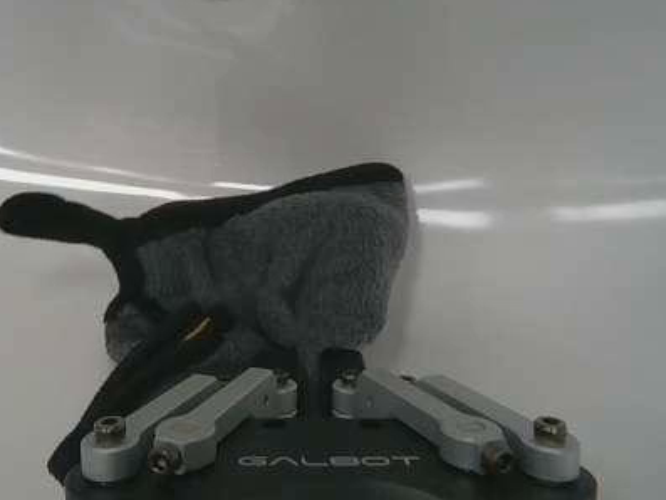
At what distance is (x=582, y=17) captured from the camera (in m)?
0.209

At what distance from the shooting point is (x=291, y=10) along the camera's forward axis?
222 millimetres

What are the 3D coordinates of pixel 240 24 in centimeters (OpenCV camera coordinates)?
(-3.3, -8.1, 22.7)

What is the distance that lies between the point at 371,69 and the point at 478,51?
37mm

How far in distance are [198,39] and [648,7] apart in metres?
0.147

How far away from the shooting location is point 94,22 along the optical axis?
0.765ft

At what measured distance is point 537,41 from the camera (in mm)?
216

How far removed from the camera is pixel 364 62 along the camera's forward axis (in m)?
0.229

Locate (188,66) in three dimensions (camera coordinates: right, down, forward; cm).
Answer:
(-5.4, -6.8, 23.4)

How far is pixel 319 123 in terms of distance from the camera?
8.81 inches

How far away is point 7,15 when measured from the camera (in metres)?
0.238

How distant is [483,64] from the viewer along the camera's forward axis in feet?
0.733

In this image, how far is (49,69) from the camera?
0.242 metres

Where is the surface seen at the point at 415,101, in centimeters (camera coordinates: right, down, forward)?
(2.9, -5.3, 23.2)

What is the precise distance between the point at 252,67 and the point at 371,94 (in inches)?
1.76
